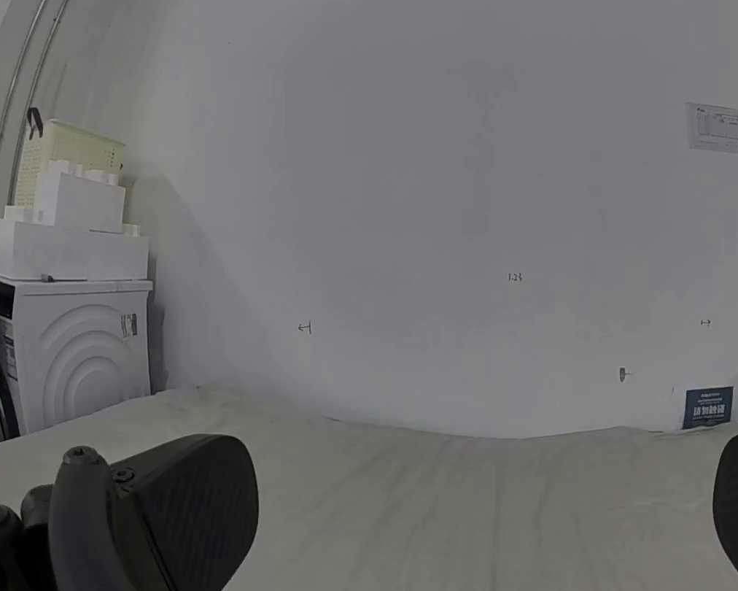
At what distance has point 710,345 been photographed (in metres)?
0.953

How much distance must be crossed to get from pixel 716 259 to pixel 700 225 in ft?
0.395

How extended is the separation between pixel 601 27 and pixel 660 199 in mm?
620

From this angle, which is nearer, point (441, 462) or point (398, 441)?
point (441, 462)

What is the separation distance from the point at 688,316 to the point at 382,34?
4.482ft

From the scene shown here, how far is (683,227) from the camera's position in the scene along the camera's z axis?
3.160 ft

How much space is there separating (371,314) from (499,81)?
0.826 m

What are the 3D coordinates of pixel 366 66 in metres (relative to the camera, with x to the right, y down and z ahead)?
(-0.042, -0.750, 1.245)

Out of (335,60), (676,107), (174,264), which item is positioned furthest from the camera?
(174,264)

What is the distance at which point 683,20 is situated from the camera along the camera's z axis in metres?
0.887

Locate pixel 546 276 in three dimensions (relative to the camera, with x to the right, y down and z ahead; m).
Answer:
(0.504, -0.049, 1.105)

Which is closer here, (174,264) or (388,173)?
(388,173)

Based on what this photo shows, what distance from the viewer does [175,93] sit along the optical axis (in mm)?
1514

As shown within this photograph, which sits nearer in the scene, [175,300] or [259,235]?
[259,235]

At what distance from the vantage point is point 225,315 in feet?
4.730

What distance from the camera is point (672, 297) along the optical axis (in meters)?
0.989

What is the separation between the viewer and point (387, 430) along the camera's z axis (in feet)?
3.819

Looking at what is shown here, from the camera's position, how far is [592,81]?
1020 mm

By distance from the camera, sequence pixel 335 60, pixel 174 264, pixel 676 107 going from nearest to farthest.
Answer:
1. pixel 676 107
2. pixel 335 60
3. pixel 174 264

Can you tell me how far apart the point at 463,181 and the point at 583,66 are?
21.55 inches

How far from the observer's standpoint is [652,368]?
101.9cm

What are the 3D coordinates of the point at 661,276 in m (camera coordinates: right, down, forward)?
(0.844, -0.032, 0.997)

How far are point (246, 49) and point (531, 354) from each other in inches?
59.10
